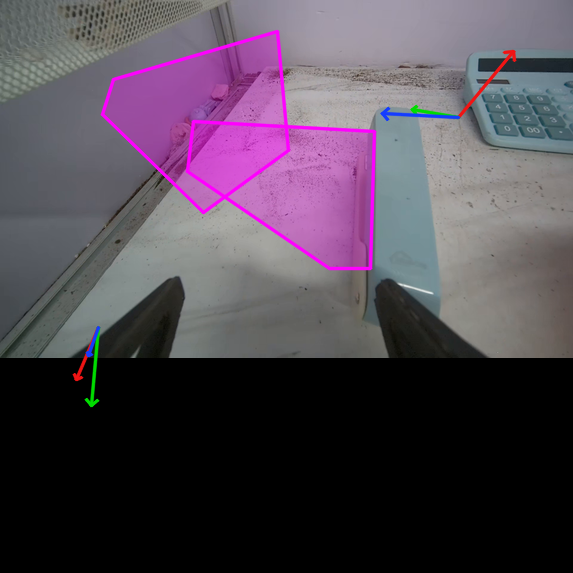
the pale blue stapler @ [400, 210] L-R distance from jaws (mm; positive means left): -70
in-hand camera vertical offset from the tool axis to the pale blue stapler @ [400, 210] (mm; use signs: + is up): 17
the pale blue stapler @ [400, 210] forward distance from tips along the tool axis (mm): 36
